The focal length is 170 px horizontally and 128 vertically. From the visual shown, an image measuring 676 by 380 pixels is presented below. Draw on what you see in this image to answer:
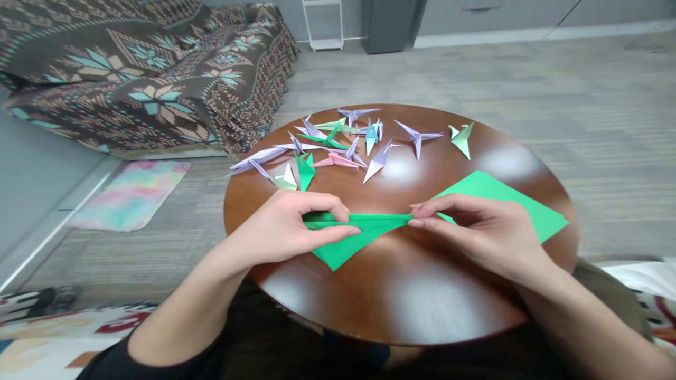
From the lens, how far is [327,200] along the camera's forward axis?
0.520ft

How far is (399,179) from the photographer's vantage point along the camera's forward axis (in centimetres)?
125.6

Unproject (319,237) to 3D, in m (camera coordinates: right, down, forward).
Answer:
(-0.023, 0.056, 0.150)

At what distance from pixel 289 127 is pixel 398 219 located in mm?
383

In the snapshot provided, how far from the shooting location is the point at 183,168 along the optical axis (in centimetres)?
120.9

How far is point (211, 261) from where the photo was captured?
14.8 centimetres

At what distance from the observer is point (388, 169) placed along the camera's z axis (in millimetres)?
1212

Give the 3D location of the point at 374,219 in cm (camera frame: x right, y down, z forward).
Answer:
(3.3, 4.1, 18.3)

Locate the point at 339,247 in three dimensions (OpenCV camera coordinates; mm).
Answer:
(-6, 89, 196)

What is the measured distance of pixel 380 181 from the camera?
1247mm

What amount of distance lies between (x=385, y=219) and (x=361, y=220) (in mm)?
27

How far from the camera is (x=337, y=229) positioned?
16.7 cm

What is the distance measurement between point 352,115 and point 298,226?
0.378 metres

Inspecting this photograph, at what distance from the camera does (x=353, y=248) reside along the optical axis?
0.649ft

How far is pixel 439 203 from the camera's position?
0.542 feet
